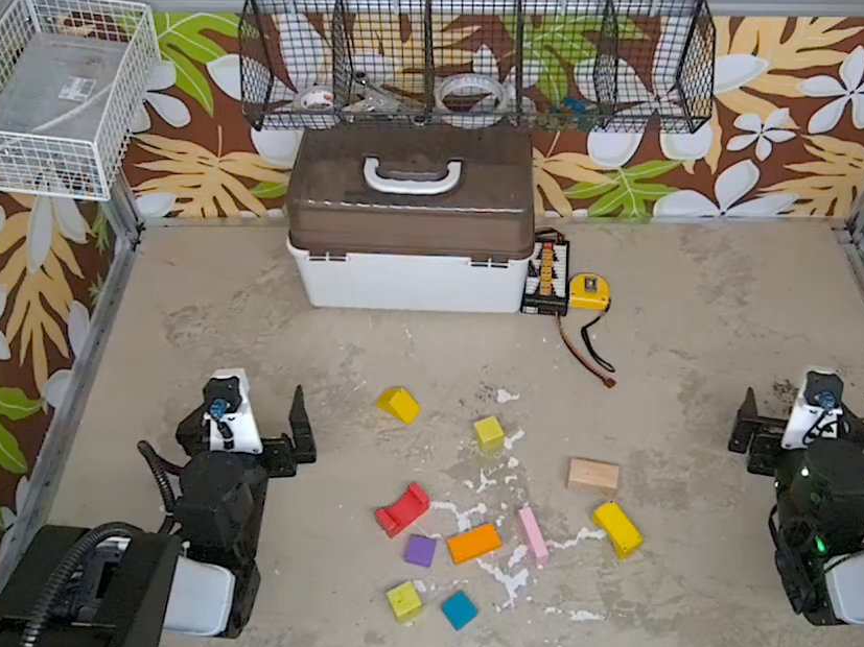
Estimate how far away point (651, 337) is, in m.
1.088
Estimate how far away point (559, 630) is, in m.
0.843
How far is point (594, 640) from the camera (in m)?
0.838
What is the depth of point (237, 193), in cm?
122.5
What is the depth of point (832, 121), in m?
1.122
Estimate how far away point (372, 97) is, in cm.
96.8
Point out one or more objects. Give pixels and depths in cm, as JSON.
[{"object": "pink rectangular wood block", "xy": [536, 548], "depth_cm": 87.6}, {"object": "red black power cable", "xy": [601, 363], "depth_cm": 105.6}, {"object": "teal cube wood block", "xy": [459, 609], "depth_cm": 85.5}, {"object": "yellow tape measure", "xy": [592, 292], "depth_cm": 111.1}, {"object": "purple cube wood block", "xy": [421, 550], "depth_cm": 89.8}, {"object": "orange rectangular wood block", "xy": [477, 542], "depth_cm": 89.8}]
